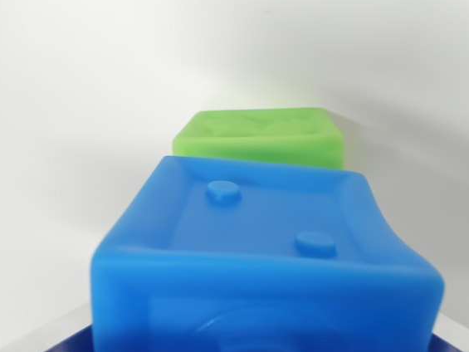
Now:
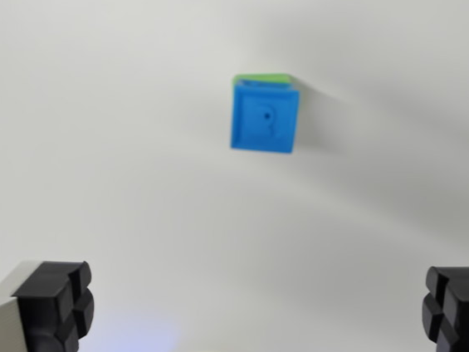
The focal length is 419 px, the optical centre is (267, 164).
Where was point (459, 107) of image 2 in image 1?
out of view
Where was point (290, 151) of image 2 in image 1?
out of view
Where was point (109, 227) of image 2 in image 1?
out of view
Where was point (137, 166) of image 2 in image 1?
out of view
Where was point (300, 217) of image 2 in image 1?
out of view
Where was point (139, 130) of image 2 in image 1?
out of view
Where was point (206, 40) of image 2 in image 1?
[119, 23]
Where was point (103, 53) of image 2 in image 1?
out of view
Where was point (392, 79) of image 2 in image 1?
out of view
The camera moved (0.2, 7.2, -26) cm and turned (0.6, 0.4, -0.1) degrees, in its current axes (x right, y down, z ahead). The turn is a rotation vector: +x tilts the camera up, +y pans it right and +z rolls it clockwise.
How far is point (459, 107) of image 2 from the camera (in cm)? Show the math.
In image 1: out of view, so can't triangulate
Depth ~ 44.8 cm
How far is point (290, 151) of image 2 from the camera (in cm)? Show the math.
In image 1: out of view, so can't triangulate
Depth ~ 35.6 cm
